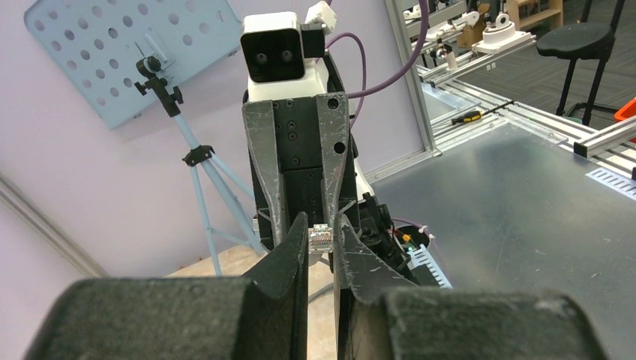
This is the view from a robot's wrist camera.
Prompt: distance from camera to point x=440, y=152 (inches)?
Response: Approximately 34.7 in

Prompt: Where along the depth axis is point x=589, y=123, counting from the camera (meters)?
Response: Approximately 1.892 m

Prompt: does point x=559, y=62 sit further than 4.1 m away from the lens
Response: No

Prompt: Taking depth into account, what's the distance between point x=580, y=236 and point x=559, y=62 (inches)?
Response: Approximately 105.3 in

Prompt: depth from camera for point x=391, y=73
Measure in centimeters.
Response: Approximately 80.6 cm

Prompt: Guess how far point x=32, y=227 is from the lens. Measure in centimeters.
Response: Approximately 81.7 cm

